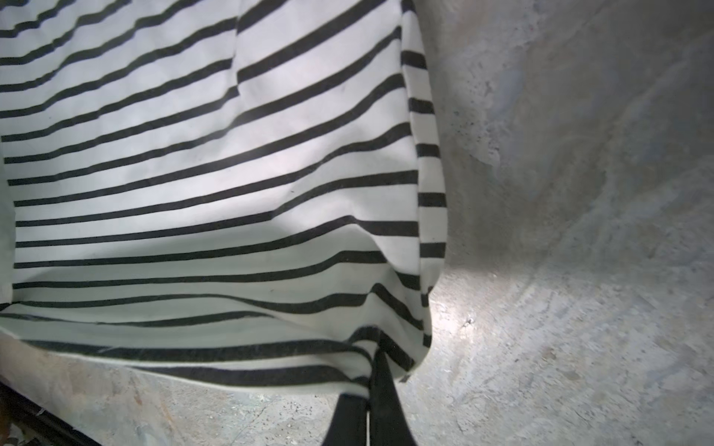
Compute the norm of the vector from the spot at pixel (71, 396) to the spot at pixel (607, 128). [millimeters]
About 553 mm.
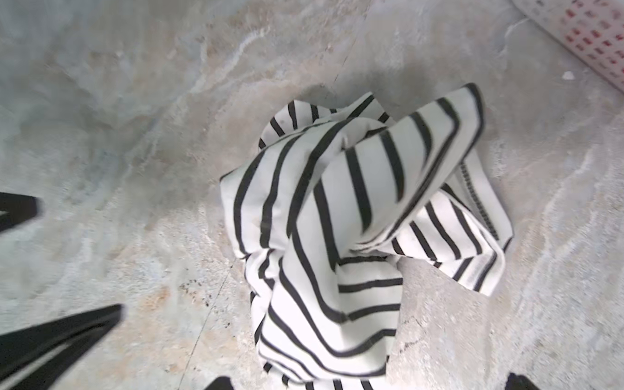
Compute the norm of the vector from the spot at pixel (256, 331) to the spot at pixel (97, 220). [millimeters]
About 220 mm.
